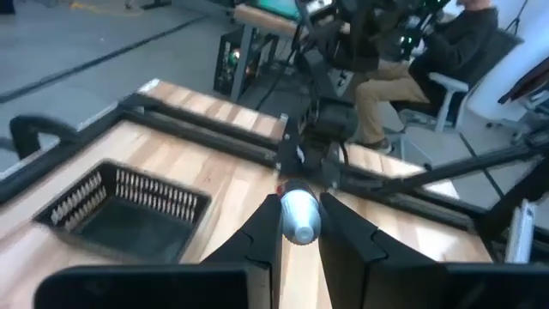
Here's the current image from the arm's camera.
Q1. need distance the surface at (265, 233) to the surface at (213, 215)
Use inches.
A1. 14.1

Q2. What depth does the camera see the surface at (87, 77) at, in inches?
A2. 90.0

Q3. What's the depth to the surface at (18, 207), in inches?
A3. 13.5

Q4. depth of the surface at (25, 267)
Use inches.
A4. 11.5

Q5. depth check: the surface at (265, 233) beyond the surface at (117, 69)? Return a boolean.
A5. false

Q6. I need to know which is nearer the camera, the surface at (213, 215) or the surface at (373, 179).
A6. surface at (213, 215)

